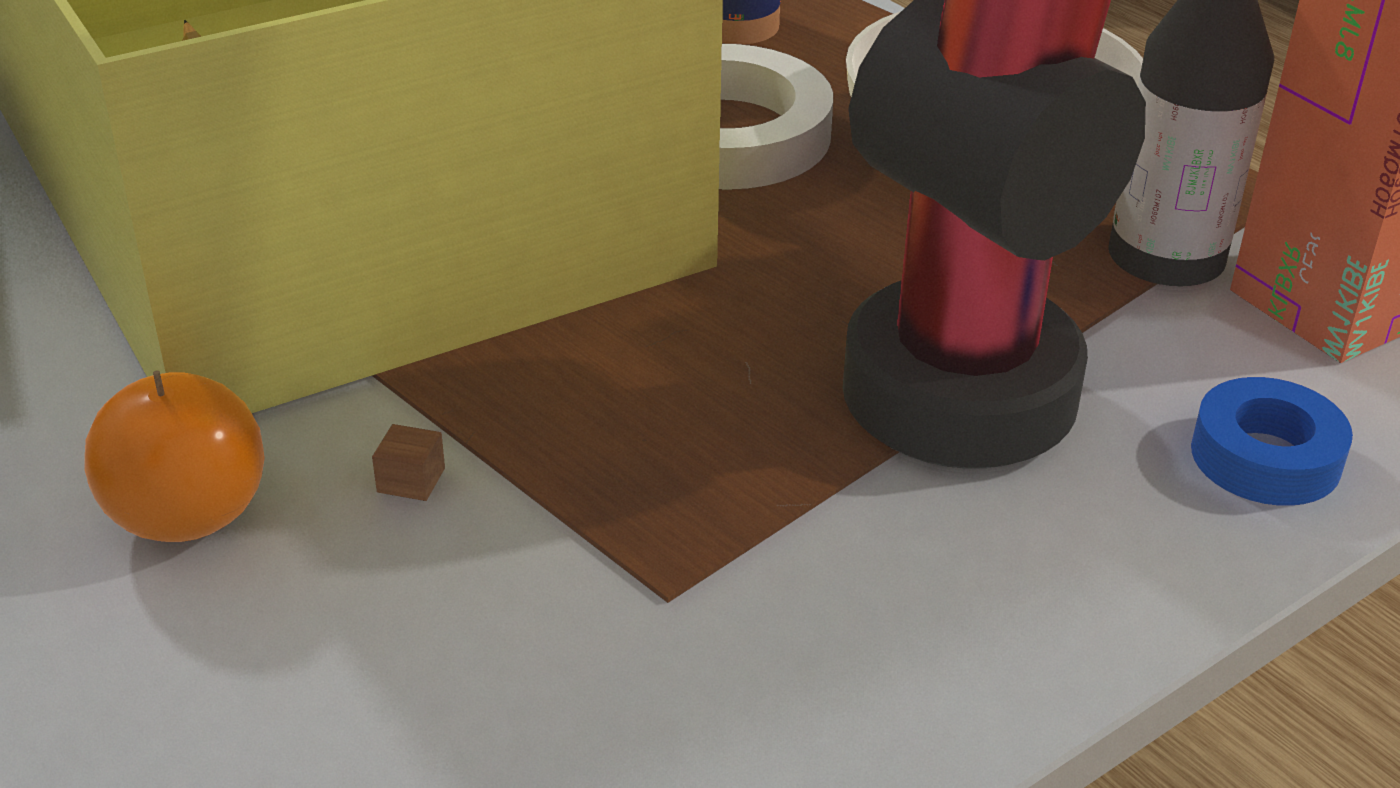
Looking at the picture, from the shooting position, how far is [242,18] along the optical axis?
102.4 cm

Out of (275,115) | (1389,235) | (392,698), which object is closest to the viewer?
(392,698)

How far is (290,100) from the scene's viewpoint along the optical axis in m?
0.663

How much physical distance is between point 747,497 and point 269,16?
506mm

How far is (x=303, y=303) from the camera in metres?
0.716

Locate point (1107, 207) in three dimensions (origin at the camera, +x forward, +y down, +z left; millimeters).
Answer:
(665, -72, -156)

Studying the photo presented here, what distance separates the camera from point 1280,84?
753 millimetres

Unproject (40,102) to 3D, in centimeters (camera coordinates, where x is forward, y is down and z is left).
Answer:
(78.4, -13.2, 29.8)

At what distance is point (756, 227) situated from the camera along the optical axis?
85.4 cm

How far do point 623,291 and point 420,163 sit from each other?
13.2cm

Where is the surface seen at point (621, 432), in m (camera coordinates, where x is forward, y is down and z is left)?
(0.726, 0.016, 0.033)

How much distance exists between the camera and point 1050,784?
1.954ft

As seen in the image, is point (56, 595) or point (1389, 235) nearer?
point (56, 595)

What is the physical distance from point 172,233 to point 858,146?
26.8 cm

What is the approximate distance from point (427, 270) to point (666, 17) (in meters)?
0.148

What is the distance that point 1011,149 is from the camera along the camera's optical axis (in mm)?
613

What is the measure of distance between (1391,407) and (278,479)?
47.3 cm

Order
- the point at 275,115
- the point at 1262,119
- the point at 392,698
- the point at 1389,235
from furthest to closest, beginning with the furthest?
the point at 1262,119
the point at 1389,235
the point at 275,115
the point at 392,698

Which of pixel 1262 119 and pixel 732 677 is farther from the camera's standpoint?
pixel 1262 119

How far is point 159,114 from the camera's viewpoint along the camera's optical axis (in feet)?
2.096

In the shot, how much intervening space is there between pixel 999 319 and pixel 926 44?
11.3 centimetres

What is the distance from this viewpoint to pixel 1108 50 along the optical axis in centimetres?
90.3

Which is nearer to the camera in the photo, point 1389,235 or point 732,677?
point 732,677
